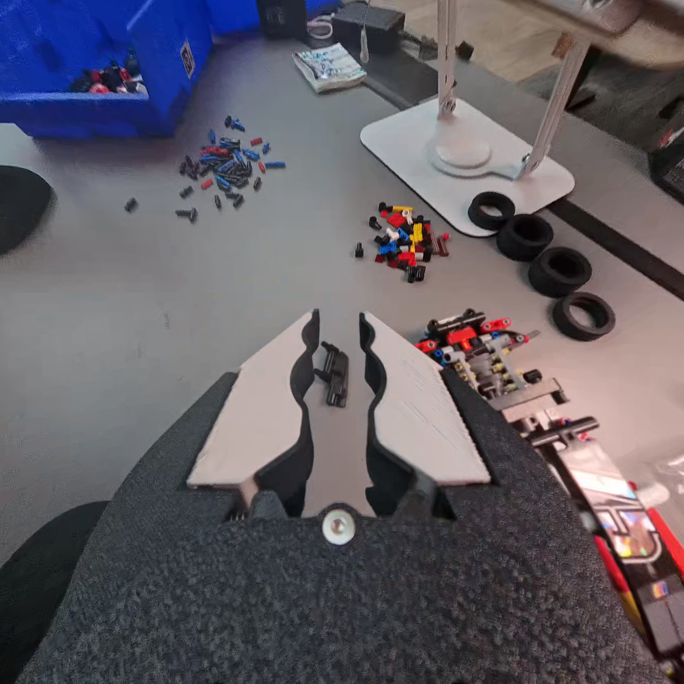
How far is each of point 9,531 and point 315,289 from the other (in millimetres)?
273

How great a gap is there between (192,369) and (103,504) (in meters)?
0.102

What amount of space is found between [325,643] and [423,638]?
0.044 feet

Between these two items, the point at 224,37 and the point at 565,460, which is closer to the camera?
the point at 565,460

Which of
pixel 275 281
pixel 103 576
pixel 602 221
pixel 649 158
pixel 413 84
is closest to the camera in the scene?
pixel 103 576

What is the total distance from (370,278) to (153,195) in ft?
0.882

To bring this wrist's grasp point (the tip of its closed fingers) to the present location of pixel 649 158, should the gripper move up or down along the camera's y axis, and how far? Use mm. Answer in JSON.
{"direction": "up", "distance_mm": 205}

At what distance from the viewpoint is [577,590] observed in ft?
0.156

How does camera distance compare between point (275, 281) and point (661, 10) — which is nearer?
point (661, 10)

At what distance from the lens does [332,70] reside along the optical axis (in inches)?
16.67

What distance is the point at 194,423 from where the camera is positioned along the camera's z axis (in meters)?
0.076

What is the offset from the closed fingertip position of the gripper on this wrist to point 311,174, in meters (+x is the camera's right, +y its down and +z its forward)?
(-0.036, -0.185, 0.188)

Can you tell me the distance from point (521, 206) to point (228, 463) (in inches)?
14.56

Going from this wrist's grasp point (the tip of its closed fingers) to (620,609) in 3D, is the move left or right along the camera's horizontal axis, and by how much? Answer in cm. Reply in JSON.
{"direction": "right", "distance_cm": 4.5}

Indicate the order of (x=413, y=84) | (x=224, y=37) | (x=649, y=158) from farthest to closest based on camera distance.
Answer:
(x=224, y=37)
(x=413, y=84)
(x=649, y=158)

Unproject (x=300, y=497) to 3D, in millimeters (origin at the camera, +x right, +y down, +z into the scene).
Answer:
(-29, 106, 196)

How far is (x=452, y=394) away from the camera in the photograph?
0.086 metres

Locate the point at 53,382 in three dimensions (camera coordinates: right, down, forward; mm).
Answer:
(-233, 33, 232)

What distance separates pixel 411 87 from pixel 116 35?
49.4 cm

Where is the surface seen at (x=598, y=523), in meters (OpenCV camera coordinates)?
(0.118, 0.084, 0.132)

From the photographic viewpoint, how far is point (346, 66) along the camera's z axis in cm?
42.7

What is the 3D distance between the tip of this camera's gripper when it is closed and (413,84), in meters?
0.469

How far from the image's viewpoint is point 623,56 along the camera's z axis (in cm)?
16.8

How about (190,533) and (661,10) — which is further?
(661,10)

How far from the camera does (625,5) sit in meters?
0.154

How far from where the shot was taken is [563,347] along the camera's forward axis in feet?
0.796

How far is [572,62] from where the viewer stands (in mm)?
215
